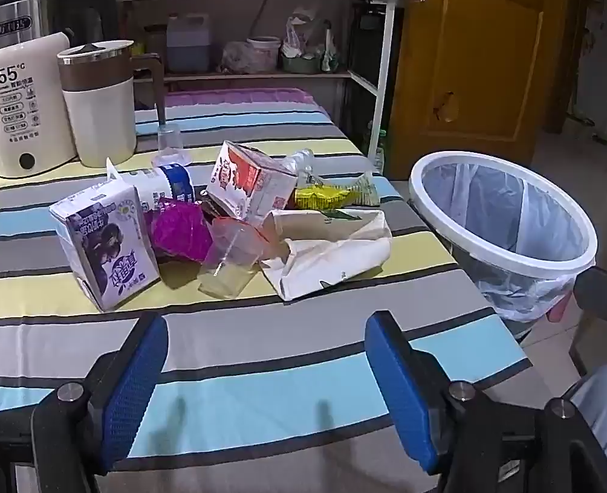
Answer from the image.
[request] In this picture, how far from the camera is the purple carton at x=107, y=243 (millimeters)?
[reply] 204
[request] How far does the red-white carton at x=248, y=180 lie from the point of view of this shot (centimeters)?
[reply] 27.3
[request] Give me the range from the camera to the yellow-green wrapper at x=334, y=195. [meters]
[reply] 0.292
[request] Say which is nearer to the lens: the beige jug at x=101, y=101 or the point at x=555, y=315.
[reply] beige jug at x=101, y=101
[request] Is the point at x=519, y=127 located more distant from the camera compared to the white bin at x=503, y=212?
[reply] Yes
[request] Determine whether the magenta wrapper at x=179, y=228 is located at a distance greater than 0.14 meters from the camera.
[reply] Yes
